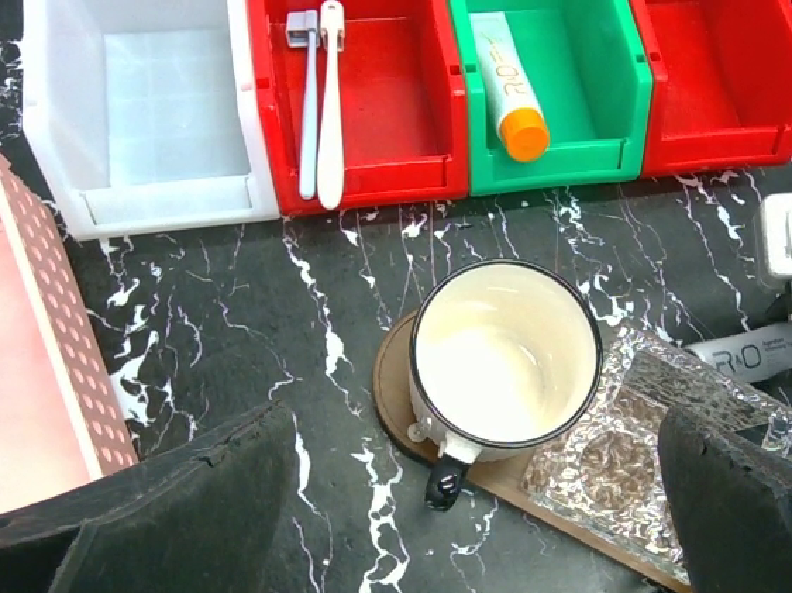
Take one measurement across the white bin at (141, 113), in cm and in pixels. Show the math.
Real span ≈ 12.1 cm
Edge pixels: (23, 123), (255, 98)
Span in the image = √((255 − 23)² + (123 − 98)²) = 233 px
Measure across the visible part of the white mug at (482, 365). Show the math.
Real span ≈ 8.4 cm
Edge pixels: (432, 290), (535, 445)
Span in the image = √((535 − 432)² + (445 − 290)²) = 186 px
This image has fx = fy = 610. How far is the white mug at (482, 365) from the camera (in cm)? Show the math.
Depth = focal length × real span / span in the image = 610 × 8.4 / 186 = 27.5 cm
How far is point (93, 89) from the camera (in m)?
0.392
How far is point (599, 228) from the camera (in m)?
0.438
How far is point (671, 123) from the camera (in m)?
0.467
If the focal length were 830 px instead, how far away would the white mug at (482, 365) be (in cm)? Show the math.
Depth = focal length × real span / span in the image = 830 × 8.4 / 186 = 37.5 cm
